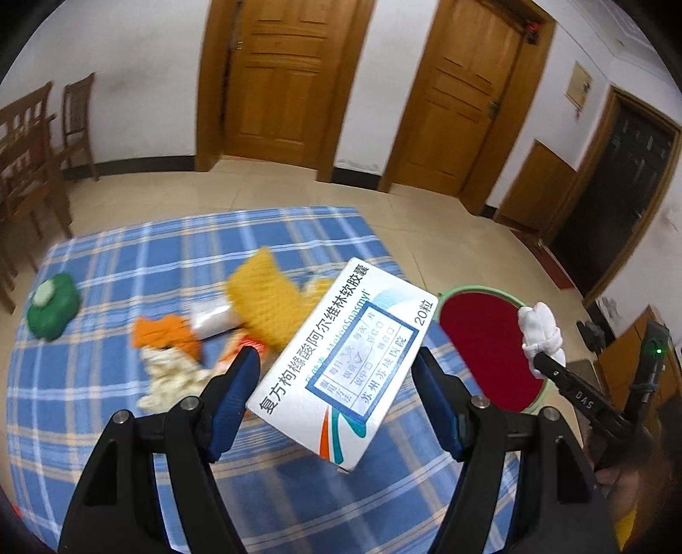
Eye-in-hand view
The width across the white medicine box works out to 4.6 cm.
Seen from the camera, the checked tablecloth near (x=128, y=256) lies at a depth of 27.0 cm.
Judging by eye, the white medicine box is 9.6 cm from the camera.
